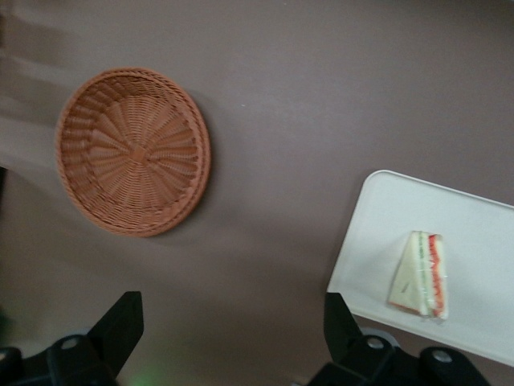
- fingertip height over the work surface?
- The tips are 41.2 centimeters up.
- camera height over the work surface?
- The camera is at 56.5 centimeters.
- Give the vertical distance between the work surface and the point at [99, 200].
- It's 2.7 centimeters up.
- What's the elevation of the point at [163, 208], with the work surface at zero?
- Its height is 2.0 centimeters.
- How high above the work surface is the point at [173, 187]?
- Its height is 1.7 centimeters.
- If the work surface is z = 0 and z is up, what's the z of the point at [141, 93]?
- Its height is 1.8 centimeters.
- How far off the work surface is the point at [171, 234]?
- Its height is 0.0 centimeters.
